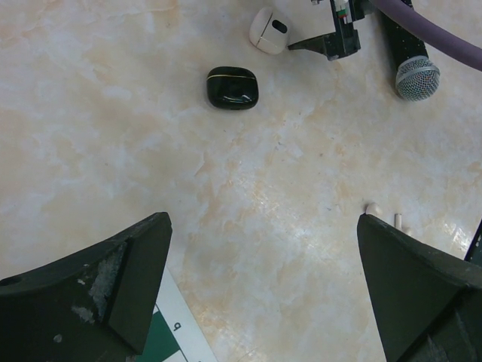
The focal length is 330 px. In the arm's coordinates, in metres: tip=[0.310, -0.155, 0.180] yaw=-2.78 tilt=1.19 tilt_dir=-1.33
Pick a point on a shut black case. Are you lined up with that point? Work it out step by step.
Shut black case: pixel (232, 87)
Spot straight below the gripper: (210, 253)
Error right in the image: about 0.010 m
Error up in the image: about 0.159 m
Image right, in the arm's axes = (cos(yaw), sin(yaw)) = (cos(-2.78), sin(-2.78)) = (-0.935, -0.354)
Image up, in the arm's axes = (-sin(yaw), cos(yaw)) = (0.354, -0.935)
Move = error right * image right + error up * image up = 0.010 * (-0.935, -0.354) + 0.159 * (0.354, -0.935) = (0.047, -0.152) m
New position = tip + move = (0.310, -0.155) + (0.047, -0.152) = (0.357, -0.307) m
Length of the move = sqrt(0.047^2 + (-0.152)^2) = 0.159 m
Lined up (within 0.02 m)? 0.159 >= 0.02, so no
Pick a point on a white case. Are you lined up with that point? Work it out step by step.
White case: pixel (269, 30)
Spot straight below the gripper: (210, 253)
Error right in the image: about 0.052 m
Error up in the image: about 0.244 m
Image right, in the arm's axes = (cos(yaw), sin(yaw)) = (cos(-2.78), sin(-2.78)) = (-0.935, -0.354)
Image up, in the arm's axes = (-sin(yaw), cos(yaw)) = (0.354, -0.935)
Move = error right * image right + error up * image up = 0.052 * (-0.935, -0.354) + 0.244 * (0.354, -0.935) = (0.038, -0.247) m
New position = tip + move = (0.310, -0.155) + (0.038, -0.247) = (0.348, -0.402) m
Length of the move = sqrt(0.038^2 + (-0.247)^2) = 0.250 m
Lined up (within 0.02 m)? 0.250 >= 0.02, so no
